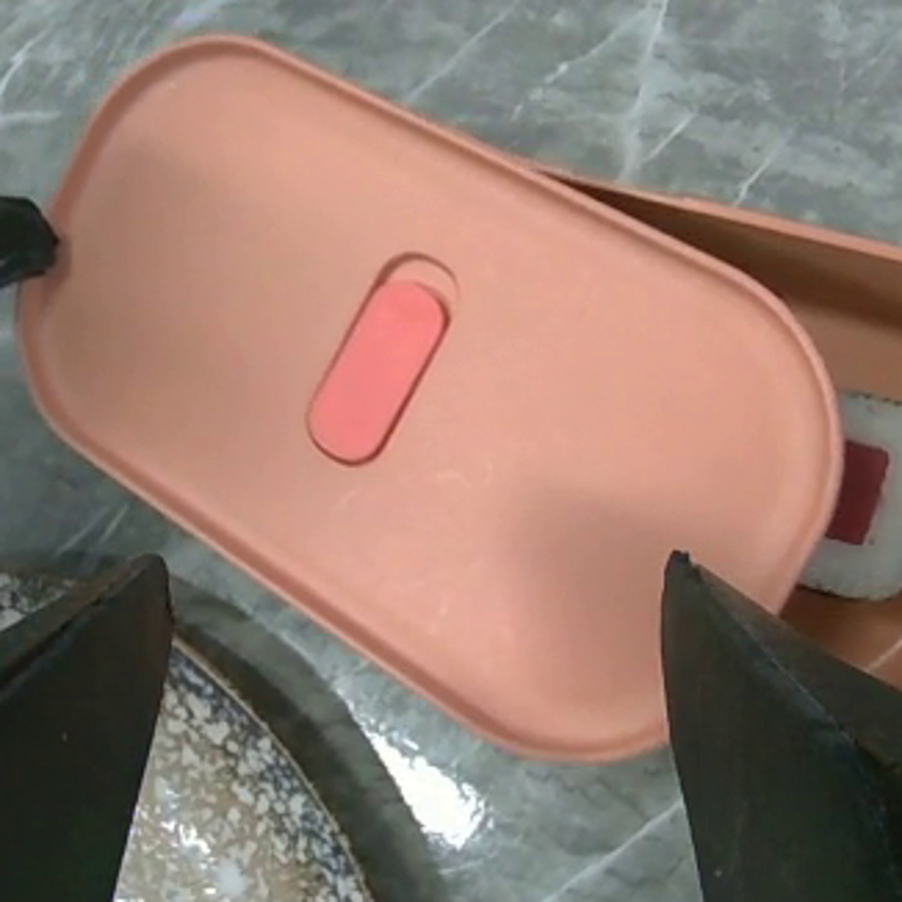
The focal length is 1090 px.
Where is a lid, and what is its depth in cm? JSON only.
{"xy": [410, 374], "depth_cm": 22.0}
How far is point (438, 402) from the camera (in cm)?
21.8
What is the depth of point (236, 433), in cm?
23.7
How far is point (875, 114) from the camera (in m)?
0.260
